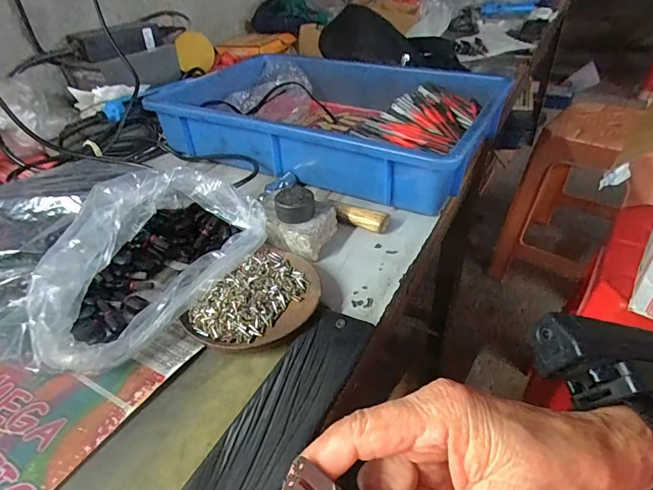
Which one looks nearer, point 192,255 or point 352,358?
point 352,358

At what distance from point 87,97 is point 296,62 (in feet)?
1.09

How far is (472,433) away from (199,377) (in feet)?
0.67

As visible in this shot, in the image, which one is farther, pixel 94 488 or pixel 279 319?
pixel 279 319

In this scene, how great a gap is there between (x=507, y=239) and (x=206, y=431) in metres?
1.18

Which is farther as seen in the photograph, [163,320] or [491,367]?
[491,367]

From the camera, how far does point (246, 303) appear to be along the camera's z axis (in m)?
0.34

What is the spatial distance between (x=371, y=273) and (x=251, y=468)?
197mm

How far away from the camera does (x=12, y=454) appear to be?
26.5 centimetres

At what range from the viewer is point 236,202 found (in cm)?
41.7

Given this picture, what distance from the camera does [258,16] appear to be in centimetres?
101.7

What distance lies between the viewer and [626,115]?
1091mm

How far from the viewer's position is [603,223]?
1.42 meters

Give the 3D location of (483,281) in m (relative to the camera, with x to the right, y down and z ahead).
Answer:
(0.495, 0.115, 1.338)

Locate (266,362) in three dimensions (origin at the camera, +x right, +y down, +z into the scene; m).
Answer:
(-0.044, 0.086, 0.310)

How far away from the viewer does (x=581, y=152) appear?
3.494 feet

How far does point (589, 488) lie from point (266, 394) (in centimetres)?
18.3

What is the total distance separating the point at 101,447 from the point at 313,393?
136 mm

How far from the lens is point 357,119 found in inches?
27.38

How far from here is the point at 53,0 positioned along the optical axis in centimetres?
62.7

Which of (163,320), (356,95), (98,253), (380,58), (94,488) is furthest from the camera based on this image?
(380,58)

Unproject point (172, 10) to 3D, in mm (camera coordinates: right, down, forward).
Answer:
(-294, -449, 812)

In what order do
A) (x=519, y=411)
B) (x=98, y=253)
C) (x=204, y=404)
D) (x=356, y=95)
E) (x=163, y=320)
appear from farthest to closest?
(x=356, y=95) → (x=98, y=253) → (x=163, y=320) → (x=204, y=404) → (x=519, y=411)
